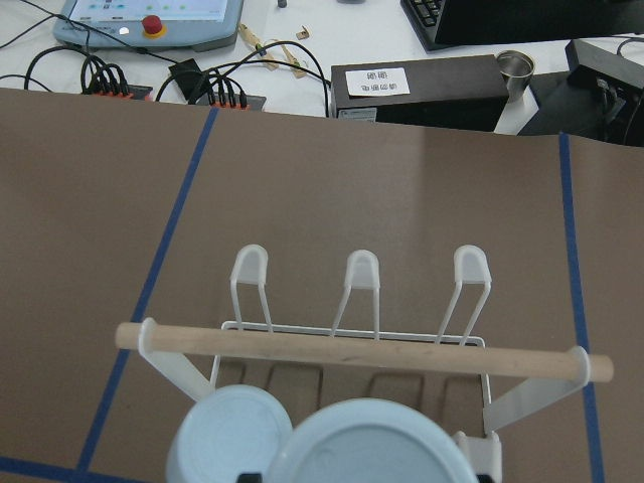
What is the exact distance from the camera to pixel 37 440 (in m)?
0.377

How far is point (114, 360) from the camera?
0.408m

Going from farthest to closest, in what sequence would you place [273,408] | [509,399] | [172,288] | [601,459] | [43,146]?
1. [43,146]
2. [172,288]
3. [601,459]
4. [509,399]
5. [273,408]

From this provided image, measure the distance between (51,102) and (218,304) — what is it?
13.68 inches

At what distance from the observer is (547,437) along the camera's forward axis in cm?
37.3

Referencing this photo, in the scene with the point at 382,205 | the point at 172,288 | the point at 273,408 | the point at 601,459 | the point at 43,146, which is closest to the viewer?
the point at 273,408

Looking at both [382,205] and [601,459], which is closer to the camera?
[601,459]

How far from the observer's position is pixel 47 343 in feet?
1.366

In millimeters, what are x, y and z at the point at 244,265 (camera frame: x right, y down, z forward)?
(-47, 15, 277)

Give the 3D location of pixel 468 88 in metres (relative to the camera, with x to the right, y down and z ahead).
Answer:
(0.190, -0.199, 0.608)

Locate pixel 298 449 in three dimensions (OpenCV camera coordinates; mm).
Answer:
(-8, 70, 156)

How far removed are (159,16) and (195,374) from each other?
2.132ft

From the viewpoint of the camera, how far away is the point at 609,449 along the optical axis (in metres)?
0.367

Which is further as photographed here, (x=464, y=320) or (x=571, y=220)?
(x=571, y=220)

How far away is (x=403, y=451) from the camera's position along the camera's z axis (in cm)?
15.6

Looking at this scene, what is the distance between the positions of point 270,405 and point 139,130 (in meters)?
0.408

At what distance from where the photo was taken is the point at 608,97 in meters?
0.627

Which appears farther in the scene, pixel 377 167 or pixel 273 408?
pixel 377 167

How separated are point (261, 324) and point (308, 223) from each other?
0.378 feet

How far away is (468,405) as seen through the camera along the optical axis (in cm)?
38.5

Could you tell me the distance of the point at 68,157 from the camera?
519mm

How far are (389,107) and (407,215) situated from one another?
7.62 inches
